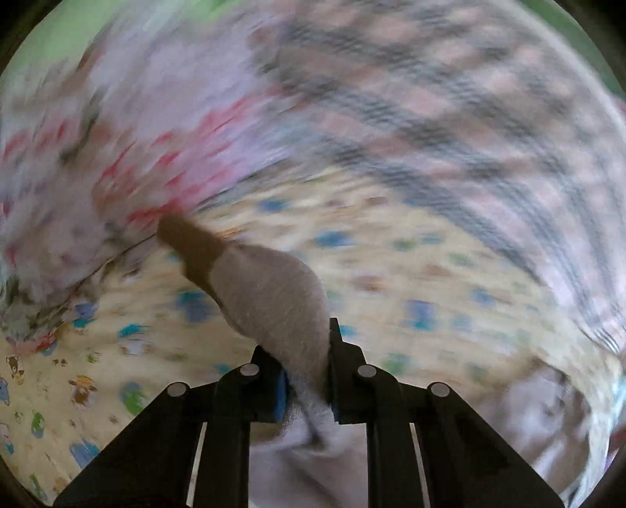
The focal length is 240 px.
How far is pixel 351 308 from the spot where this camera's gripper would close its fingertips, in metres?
0.090

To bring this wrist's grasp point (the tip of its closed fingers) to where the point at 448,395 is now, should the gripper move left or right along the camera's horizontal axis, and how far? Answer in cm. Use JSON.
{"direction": "right", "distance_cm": 4.6}

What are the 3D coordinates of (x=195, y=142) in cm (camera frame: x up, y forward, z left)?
(11.1, 18.8, 10.6)

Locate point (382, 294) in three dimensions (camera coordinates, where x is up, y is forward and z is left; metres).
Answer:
(-0.032, 0.226, -0.071)

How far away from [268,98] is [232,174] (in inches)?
4.87

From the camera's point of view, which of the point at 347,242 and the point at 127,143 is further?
the point at 347,242

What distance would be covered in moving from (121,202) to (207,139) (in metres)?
0.101

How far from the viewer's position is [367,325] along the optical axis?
0.677ft

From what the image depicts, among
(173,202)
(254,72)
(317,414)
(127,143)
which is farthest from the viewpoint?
(254,72)

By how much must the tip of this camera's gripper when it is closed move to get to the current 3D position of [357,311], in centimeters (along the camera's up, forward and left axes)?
(-1.1, 8.1, -4.5)

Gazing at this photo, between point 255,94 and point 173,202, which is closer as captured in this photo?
point 173,202

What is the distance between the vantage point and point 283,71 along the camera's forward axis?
0.869ft

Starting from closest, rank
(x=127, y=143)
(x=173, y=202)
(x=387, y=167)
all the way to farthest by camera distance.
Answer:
1. (x=127, y=143)
2. (x=173, y=202)
3. (x=387, y=167)

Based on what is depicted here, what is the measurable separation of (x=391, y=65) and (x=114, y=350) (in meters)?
0.398

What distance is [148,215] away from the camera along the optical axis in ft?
0.575

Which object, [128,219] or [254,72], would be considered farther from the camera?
[254,72]

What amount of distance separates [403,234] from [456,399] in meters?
0.239

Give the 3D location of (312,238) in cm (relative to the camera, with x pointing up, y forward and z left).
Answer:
(2.3, 24.4, -0.4)

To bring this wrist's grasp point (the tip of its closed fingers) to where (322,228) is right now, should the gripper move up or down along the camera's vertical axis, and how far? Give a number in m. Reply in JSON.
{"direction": "up", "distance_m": 0.069}

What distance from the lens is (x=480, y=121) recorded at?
0.219 m

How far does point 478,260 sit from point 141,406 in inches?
16.05

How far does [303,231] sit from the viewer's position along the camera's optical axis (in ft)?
0.806

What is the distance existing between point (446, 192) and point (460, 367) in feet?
0.743

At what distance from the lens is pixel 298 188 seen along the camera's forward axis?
282 mm

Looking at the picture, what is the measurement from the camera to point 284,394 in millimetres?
74

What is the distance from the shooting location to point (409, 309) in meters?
0.222

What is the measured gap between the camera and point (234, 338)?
0.177 m
